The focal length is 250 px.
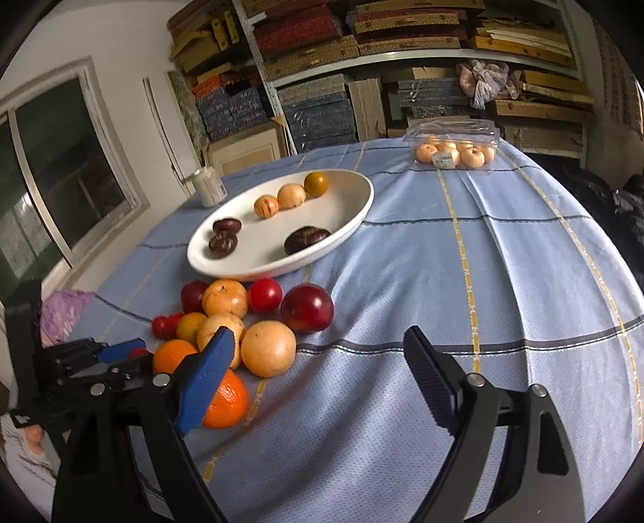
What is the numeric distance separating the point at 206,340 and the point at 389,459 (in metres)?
0.145

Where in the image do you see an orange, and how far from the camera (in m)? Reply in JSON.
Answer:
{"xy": [226, 402], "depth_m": 0.130}

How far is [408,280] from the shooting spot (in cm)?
20.6

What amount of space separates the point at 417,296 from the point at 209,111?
5.979ft

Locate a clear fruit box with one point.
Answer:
[455,151]

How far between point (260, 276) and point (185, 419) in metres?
0.168

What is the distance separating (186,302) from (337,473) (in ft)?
0.658

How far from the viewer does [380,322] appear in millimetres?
181

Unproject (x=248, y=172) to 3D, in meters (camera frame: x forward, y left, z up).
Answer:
(0.659, 0.200, 0.265)

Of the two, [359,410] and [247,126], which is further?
[247,126]

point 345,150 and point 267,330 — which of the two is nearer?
point 267,330

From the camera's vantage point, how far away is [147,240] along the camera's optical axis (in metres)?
0.482

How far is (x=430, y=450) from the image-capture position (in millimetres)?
100

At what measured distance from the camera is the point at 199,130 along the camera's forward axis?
1.426m

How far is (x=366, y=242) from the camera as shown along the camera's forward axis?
0.261 meters

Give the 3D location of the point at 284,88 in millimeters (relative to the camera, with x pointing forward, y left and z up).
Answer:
(1152, 194, 1018)

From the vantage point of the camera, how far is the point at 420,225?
26.0 centimetres

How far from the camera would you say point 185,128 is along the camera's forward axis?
1.325 m

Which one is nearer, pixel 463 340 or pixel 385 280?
pixel 463 340
